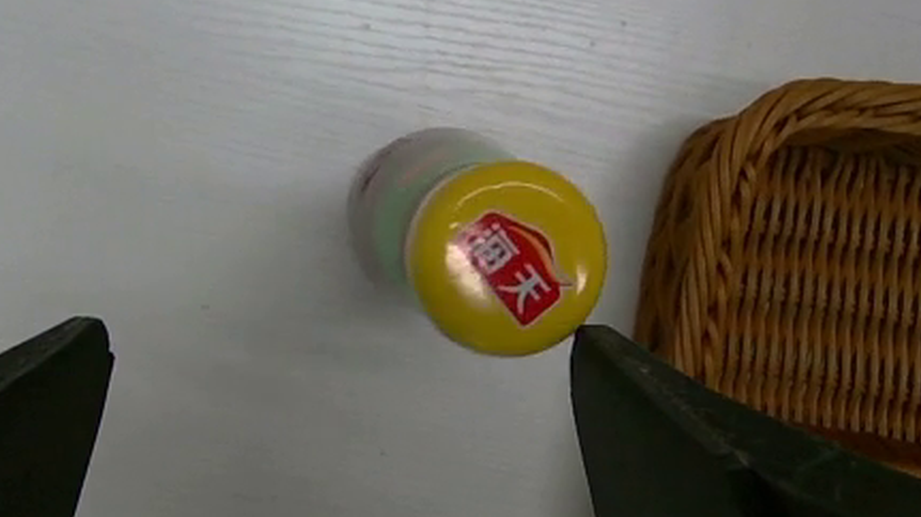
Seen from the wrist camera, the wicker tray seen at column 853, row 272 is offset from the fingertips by 195 mm to the right.
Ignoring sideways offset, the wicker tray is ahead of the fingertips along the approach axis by 117 mm.
